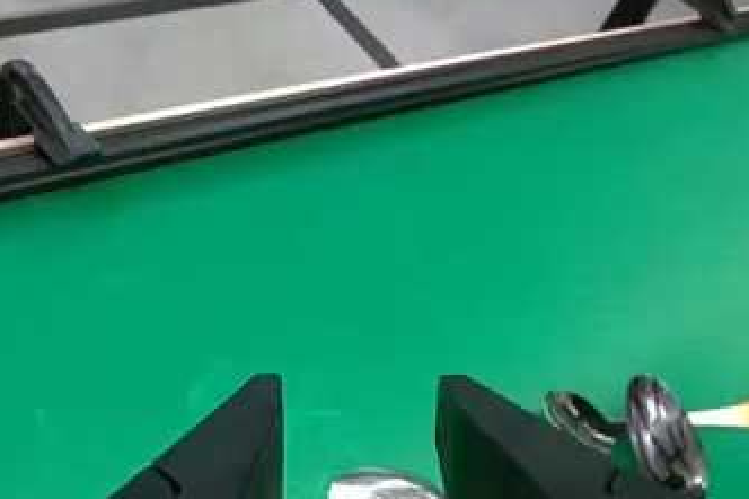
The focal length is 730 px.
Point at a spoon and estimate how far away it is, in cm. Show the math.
Pixel: (664, 441)
Edges: (635, 450), (692, 427)
Apparent size = sqrt((692 - 635)^2 + (450 - 427)^2) = 61 px
Physical size ≈ 3.0 cm
Depth = focal length * physical size / apparent size = 730 * 3.0 / 61 = 35.9 cm
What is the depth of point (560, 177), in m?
0.481
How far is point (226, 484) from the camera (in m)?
0.071
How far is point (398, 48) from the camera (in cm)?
201.2
